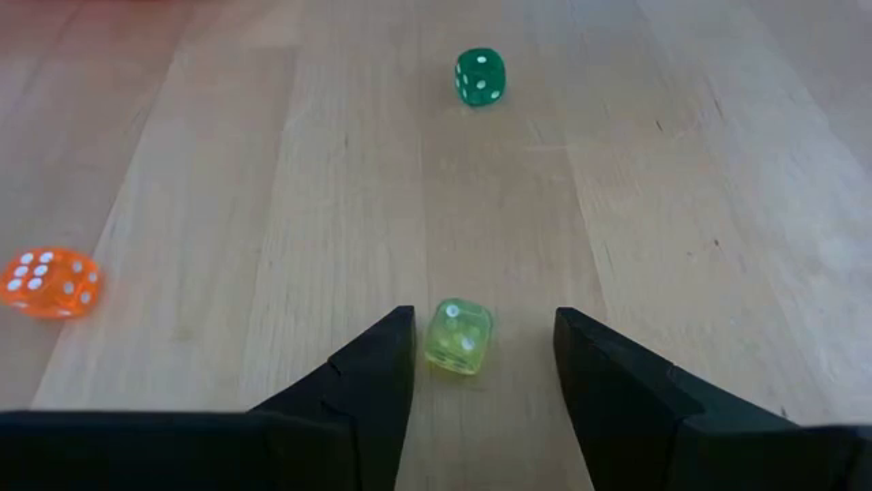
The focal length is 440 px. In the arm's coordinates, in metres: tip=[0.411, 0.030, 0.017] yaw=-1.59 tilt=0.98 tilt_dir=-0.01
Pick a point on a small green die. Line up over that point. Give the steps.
Small green die: pixel (480, 68)
Where the gripper would land: (480, 326)
Offset right in the image ≈ 0.003 m
Offset up in the image ≈ 0.089 m
Image right, in the arm's axes = (cos(yaw), sin(yaw)) = (cos(-1.59), sin(-1.59)) = (-0.019, -1.000)
Image up, in the arm's axes = (-sin(yaw), cos(yaw)) = (1.000, -0.019)
Move = offset right * image right + offset up * image up = 0.003 * (-0.019, -1.000) + 0.089 * (1.000, -0.019) = (0.089, -0.005) m
Target = tip + move = (0.411, 0.030) + (0.089, -0.005) = (0.500, 0.025) m
Distance to move = sqrt(0.089^2 + (-0.005)^2) = 0.089 m
Lined up to begin with (within 0.02 m)? 0.089 >= 0.02, so no
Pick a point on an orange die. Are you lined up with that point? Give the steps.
Orange die: pixel (49, 284)
Where the gripper would land: (480, 326)
Offset right in the image ≈ -0.107 m
Offset up in the image ≈ 0.006 m
Image right, in the arm's axes = (cos(yaw), sin(yaw)) = (cos(-1.59), sin(-1.59)) = (-0.019, -1.000)
Image up, in the arm's axes = (-sin(yaw), cos(yaw)) = (1.000, -0.019)
Move = offset right * image right + offset up * image up = -0.107 * (-0.019, -1.000) + 0.006 * (1.000, -0.019) = (0.008, 0.107) m
Target = tip + move = (0.411, 0.030) + (0.008, 0.107) = (0.419, 0.137) m
Distance to move = sqrt(0.008^2 + 0.107^2) = 0.107 m
Lined up (within 0.02 m)? 0.107 >= 0.02, so no
